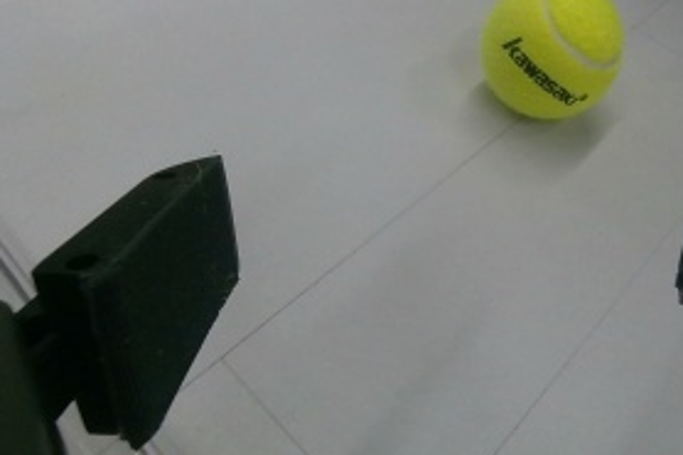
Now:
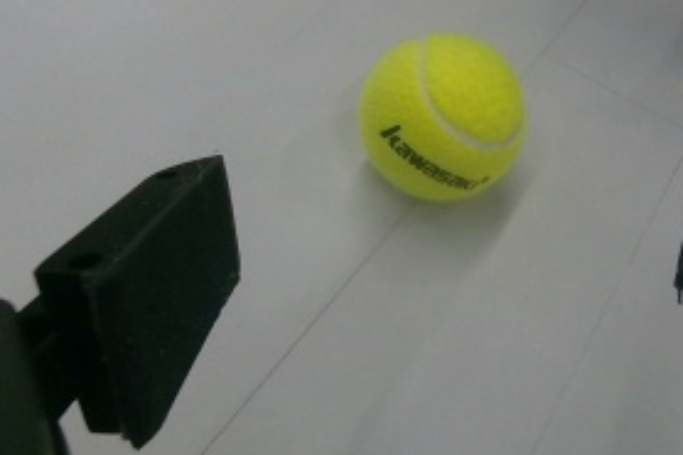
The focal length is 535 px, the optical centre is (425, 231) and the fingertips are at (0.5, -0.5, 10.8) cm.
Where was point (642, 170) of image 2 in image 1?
out of view
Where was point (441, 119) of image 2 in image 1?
[557, 34]
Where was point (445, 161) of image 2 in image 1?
[555, 71]
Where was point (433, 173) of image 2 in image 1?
[542, 82]
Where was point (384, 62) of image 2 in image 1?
out of view
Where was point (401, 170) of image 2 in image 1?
[515, 80]
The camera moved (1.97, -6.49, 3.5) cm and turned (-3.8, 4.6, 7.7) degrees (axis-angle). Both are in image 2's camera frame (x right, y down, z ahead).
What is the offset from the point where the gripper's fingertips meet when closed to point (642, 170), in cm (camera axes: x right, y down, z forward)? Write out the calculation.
Same point in image 1: out of view, so can't triangulate
Depth by eye: about 26.2 cm
Right of the camera = (x - centre x) * depth / focal length = (642 - 425) * 26.2 / 535 = 10.6 cm
Down from the camera = (y - centre y) * depth / focal length = (170 - 231) * 26.2 / 535 = -3.0 cm
From the fingertips = (right, down, depth) - fingertips = (10.6, -3.0, 26.2) - (0.5, -0.5, 10.8) = (10.1, -2.5, 15.4) cm
Between the fingers? no
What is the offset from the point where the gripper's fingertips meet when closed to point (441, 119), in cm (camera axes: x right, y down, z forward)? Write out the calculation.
Same point in image 1: (557, 34)
Lens distortion: small
With the camera's turn undone = (557, 34) rotated by (3.8, -4.6, -7.7) degrees = (485, -17)
Shift in y = -17 - 119 = -136 px
Pixels from centre = -17 - 231 = -248 px
Depth = (focal length * move down - pixels from centre * move ahead) / shift = (535 * (-6.49) - (-248) * 3.5) / (-136) = (-3472.15 - (-868)) / (-136) = -2604.15 / (-136) = 19.1 cm
Right of the camera = (x - centre x) * depth / focal length = (441 - 425) * 19.1 / 535 = 0.6 cm
Down from the camera = (y - centre y) * depth / focal length = (119 - 231) * 19.1 / 535 = -4.0 cm
From the fingertips = (right, down, depth) - fingertips = (0.6, -4.0, 19.1) - (0.5, -0.5, 10.8) = (0.1, -3.5, 8.3) cm
Between the fingers? no
